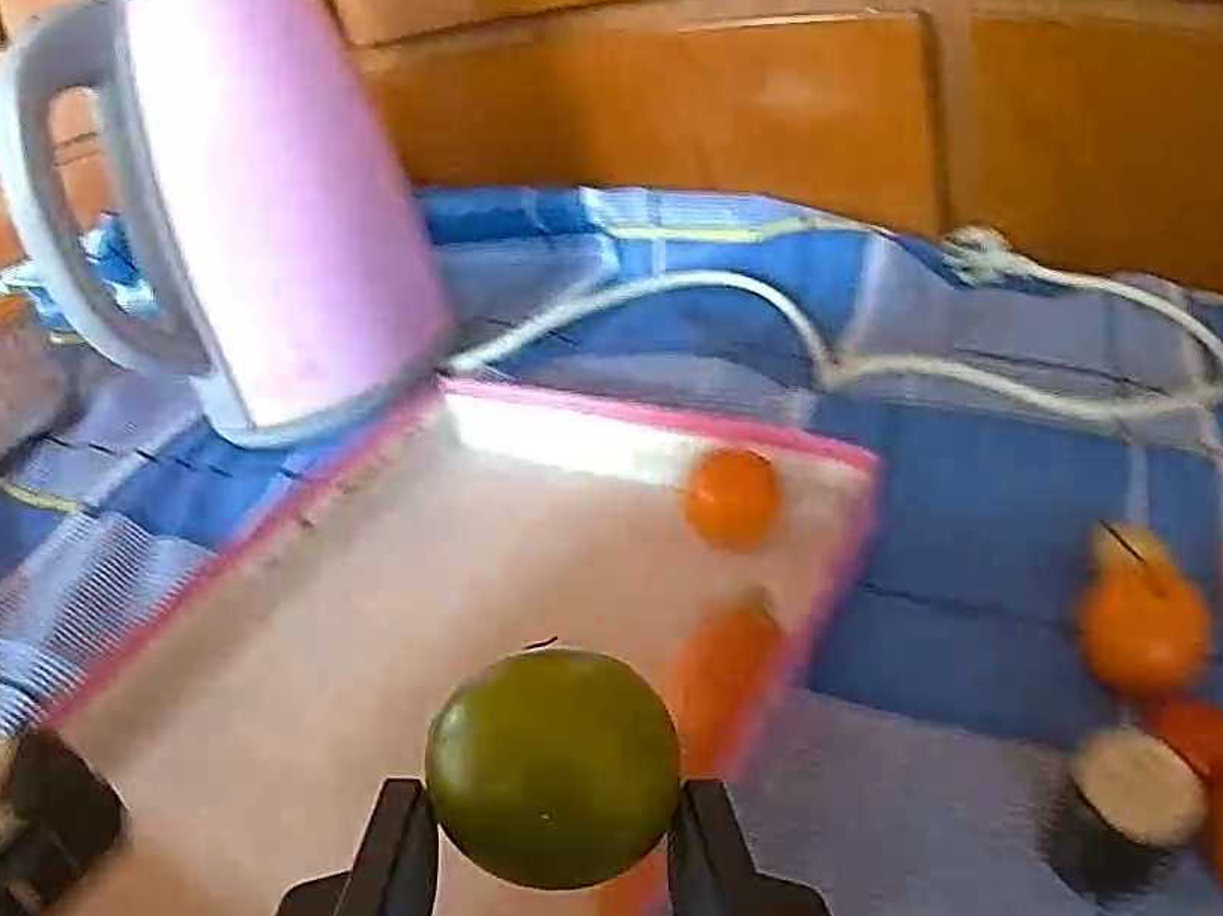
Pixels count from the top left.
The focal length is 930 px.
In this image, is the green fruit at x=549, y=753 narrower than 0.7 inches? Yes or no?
No.

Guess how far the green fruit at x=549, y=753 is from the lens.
110 millimeters.

